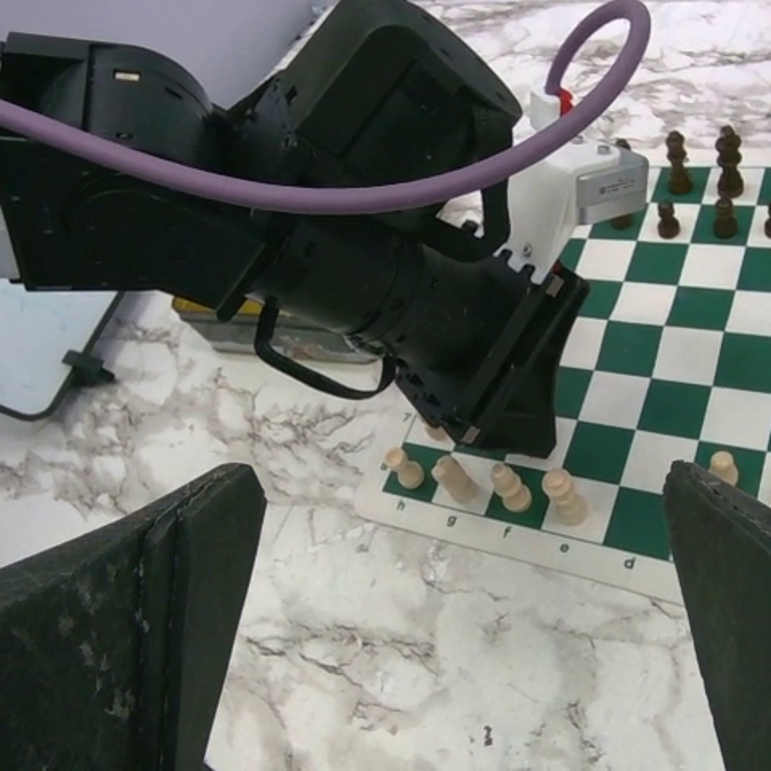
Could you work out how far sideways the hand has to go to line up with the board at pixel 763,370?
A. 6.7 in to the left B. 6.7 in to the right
B. 6.7 in to the right
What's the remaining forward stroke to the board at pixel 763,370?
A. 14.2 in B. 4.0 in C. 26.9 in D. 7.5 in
D. 7.5 in
